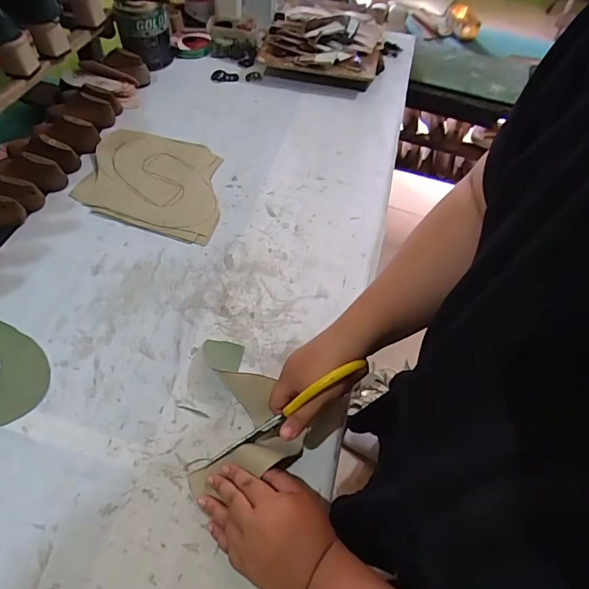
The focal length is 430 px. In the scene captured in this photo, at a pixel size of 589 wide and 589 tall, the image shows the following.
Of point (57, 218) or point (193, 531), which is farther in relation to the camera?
point (57, 218)

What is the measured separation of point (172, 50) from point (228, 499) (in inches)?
37.54

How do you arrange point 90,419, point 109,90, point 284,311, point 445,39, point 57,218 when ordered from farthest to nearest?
point 445,39 → point 109,90 → point 57,218 → point 284,311 → point 90,419

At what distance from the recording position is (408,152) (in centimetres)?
162.6

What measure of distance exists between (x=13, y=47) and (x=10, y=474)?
66.7cm

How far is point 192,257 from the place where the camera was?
2.161 feet

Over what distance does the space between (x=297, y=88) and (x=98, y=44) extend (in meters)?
0.490

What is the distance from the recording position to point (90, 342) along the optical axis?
0.569m

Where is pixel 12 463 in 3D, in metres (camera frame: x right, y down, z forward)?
(-0.320, 0.189, 0.479)

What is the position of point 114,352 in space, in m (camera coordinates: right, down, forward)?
(-0.239, 0.076, 0.560)

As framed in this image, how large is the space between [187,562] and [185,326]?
0.892 feet

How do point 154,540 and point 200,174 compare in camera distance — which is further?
point 200,174

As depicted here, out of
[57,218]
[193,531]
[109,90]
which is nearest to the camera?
[193,531]

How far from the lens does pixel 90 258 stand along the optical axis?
636 mm

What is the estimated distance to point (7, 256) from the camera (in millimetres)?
638

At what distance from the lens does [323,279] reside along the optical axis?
65.0cm

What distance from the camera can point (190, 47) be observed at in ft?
3.218

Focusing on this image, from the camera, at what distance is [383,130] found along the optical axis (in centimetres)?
86.0

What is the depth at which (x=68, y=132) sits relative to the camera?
28.86 inches

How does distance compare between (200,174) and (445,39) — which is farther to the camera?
(445,39)

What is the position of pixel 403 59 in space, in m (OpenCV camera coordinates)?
(0.260, -0.569, 1.026)

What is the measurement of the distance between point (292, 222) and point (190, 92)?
0.421 metres

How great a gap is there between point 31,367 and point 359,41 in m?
0.910
